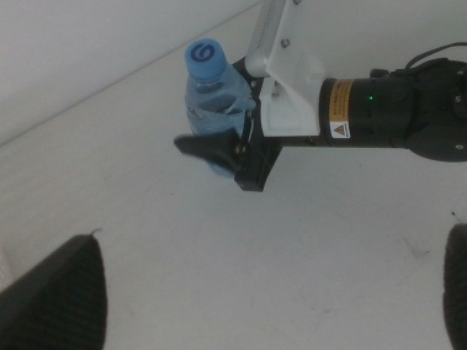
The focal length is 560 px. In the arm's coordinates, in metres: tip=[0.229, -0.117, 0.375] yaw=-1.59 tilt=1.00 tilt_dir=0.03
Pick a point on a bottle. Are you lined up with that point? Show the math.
Bottle: at (218, 99)
Where the gripper would land if lowered straight down: below the image
Gap right in the image: about -0.052 m
Gap up in the image: about 0.240 m
Image right, in the arm's axes = (cos(yaw), sin(yaw)) = (cos(-1.59), sin(-1.59)) = (-0.019, -1.000)
Image up, in the arm's axes = (-sin(yaw), cos(yaw)) = (1.000, -0.019)
Move = gap right * image right + gap up * image up = -0.052 * (-0.019, -1.000) + 0.240 * (1.000, -0.019) = (0.241, 0.047) m
Target = tip + move = (0.229, -0.117) + (0.241, 0.047) = (0.470, -0.070) m
Length of the move = sqrt(0.241^2 + 0.047^2) = 0.246 m
Lined up (within 0.02 m)? 0.246 >= 0.02, so no
